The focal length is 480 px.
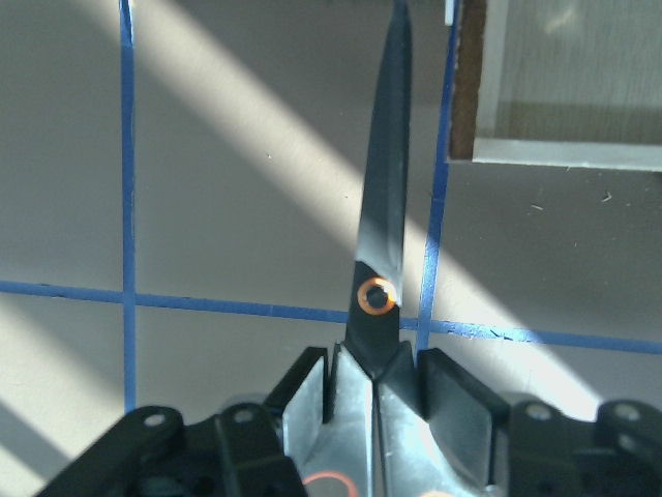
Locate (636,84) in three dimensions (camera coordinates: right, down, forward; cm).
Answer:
(13.8, -7.6, 22.4)

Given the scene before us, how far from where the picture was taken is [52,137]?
0.368 meters

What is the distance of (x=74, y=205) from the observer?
1.237ft

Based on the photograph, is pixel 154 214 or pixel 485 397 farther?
pixel 154 214

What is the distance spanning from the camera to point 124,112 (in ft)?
1.182

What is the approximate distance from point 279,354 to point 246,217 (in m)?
0.113

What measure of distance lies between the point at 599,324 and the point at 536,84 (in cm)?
21.7

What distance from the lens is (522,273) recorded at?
363 millimetres

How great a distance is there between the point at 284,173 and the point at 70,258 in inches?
7.37

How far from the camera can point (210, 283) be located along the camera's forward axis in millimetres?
381

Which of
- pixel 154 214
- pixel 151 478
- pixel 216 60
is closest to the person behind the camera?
pixel 151 478

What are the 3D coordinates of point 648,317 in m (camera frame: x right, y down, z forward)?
(0.232, 0.053, 0.363)

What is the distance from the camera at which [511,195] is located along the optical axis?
1.157 ft

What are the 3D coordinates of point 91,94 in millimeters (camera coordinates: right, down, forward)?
(-185, -114, 360)

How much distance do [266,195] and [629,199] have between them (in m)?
0.265

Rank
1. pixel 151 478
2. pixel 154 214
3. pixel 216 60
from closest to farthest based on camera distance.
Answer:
pixel 151 478, pixel 216 60, pixel 154 214

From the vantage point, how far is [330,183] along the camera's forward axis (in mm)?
360

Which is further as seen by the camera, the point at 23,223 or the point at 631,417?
the point at 23,223

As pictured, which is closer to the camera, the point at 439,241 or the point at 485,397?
the point at 485,397

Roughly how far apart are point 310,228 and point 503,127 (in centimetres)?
17.1

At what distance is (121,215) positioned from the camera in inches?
14.80

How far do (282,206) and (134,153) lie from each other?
0.119m

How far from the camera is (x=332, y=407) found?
5.40 inches
